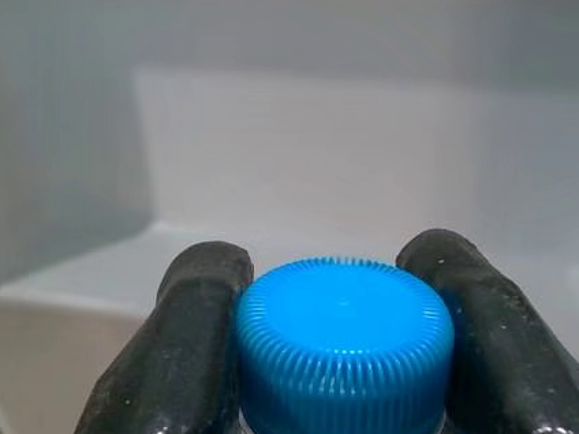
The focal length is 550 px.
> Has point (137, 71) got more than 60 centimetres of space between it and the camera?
No
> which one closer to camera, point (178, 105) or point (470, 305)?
Point (470, 305)
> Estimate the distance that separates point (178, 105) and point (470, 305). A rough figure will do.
23 centimetres
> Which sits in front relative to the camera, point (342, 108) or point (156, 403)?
Point (156, 403)
